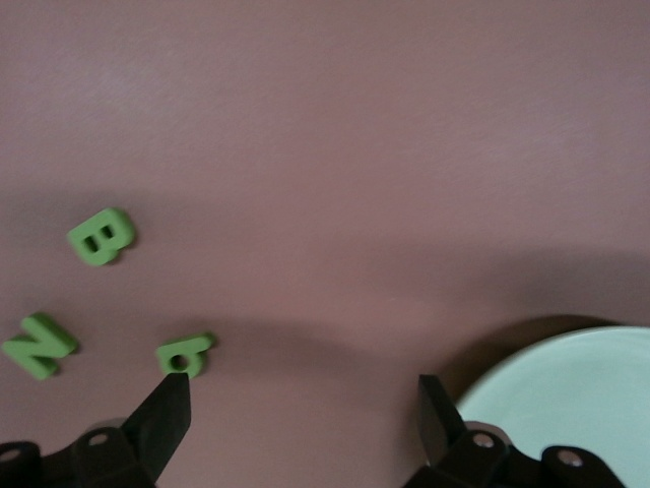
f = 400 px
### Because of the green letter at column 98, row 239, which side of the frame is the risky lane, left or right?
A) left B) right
A

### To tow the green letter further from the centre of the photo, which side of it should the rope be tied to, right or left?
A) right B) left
B

